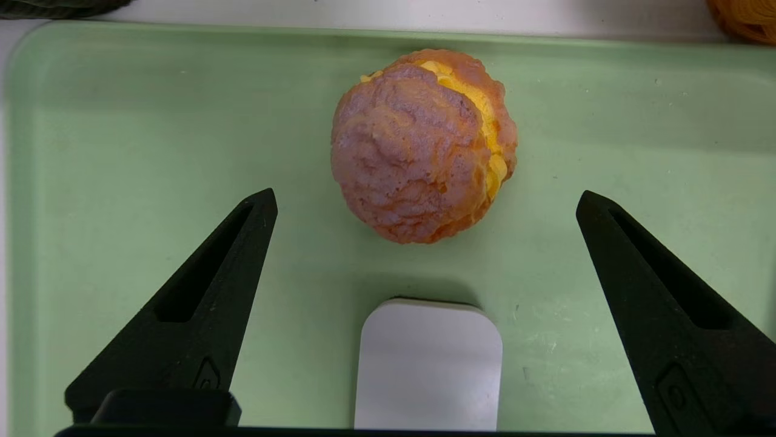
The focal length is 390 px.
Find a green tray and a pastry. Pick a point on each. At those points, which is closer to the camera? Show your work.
Green tray: pixel (122, 122), depth ≈ 20.3 cm
Pastry: pixel (424, 145), depth ≈ 12.9 cm
Compare the depths: 12.9 < 20.3
Closer to the camera: pastry
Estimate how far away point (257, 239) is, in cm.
10.1
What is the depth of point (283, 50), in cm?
19.0
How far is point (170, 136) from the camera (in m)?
0.20
